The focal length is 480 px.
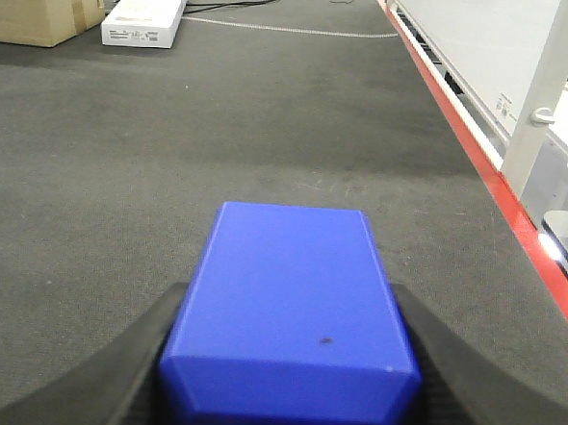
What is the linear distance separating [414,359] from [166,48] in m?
1.039

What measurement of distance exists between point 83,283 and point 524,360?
1.247ft

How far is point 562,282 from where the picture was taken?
47.7cm

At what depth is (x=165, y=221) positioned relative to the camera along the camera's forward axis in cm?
51.4

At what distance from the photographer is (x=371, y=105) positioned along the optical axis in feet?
2.748

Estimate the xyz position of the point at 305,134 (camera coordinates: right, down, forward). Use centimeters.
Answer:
(3.3, -12.0, 72.4)

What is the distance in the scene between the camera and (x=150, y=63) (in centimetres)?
93.1

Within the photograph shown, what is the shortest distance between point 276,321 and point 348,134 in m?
0.664

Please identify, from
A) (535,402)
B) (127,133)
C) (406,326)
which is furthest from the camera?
(127,133)

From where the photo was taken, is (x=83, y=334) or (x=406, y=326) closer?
(x=406, y=326)

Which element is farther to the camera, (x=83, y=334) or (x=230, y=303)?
(x=83, y=334)

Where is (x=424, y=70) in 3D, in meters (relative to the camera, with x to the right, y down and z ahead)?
(0.299, -0.304, 1.016)

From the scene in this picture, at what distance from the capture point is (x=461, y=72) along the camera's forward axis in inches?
35.34

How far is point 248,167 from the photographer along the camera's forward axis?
626mm

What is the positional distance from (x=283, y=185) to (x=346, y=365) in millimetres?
515

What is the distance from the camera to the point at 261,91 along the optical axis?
0.854 m

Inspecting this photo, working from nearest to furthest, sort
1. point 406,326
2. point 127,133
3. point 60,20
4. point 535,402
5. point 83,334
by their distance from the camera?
point 535,402
point 406,326
point 83,334
point 127,133
point 60,20

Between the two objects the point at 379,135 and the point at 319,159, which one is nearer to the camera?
the point at 319,159

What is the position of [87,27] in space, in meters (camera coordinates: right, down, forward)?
(-0.442, -0.418, 1.080)

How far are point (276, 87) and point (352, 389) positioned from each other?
83.6 centimetres

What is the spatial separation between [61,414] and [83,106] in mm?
757

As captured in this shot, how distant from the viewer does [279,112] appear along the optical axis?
0.783 m

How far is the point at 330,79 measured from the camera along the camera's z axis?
0.939 m
